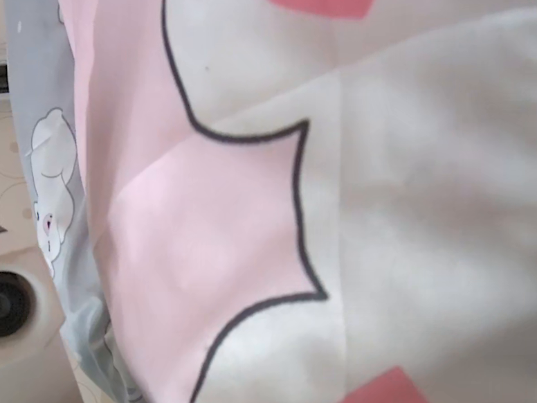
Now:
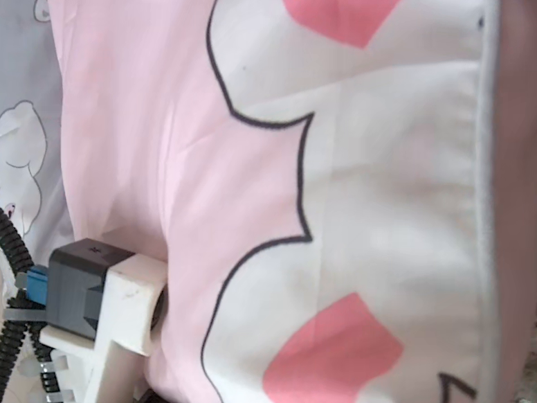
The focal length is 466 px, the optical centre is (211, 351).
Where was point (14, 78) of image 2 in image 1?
[45, 86]
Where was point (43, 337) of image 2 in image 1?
moved
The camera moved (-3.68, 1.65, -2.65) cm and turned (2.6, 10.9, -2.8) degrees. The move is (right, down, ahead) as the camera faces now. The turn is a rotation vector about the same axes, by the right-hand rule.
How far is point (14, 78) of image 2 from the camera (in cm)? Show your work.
In image 1: (45, 86)
Lens distortion: small, but non-square pixels can throw off triangulation
Depth ≈ 39.2 cm
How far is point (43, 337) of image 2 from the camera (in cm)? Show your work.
In image 1: it moved, so can't triangulate
Depth ≈ 19.6 cm
